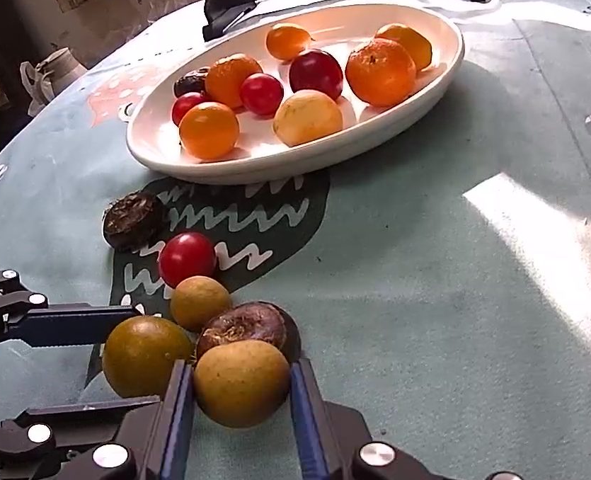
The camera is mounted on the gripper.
Which sits in front relative to the camera, the surface at column 100, row 37 or the surface at column 18, row 343?
Options: the surface at column 18, row 343 | the surface at column 100, row 37
Answer: the surface at column 18, row 343
Say how far the surface at column 514, row 112 is from the surface at column 100, row 37.
Options: 7.122 m | 3.318 m | 1.546 m | 15.284 m
Answer: 1.546 m
Say the depth of the surface at column 282, row 195.
Options: 0.138 m | 0.243 m
Answer: 0.243 m
Which has the larger depth value, the surface at column 369, row 89 or the surface at column 390, row 279?
Options: the surface at column 369, row 89 | the surface at column 390, row 279
Answer: the surface at column 369, row 89
In terms of distance from the camera, does the surface at column 567, row 284 exceed the surface at column 514, row 112?
Options: No | Yes
Answer: No
